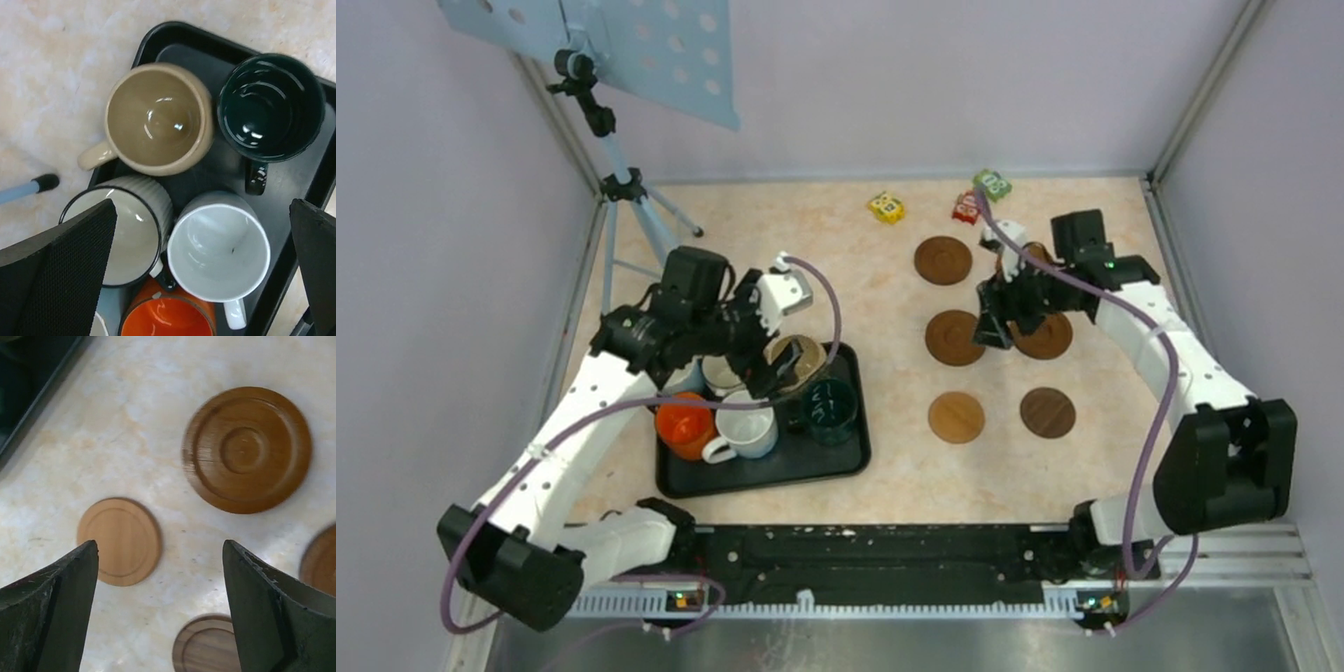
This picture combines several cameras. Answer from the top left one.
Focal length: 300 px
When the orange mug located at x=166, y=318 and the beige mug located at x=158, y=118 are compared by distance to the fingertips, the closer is the beige mug.
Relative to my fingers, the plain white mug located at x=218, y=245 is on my right.
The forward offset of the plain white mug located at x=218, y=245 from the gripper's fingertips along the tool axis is seventy-three millimetres.
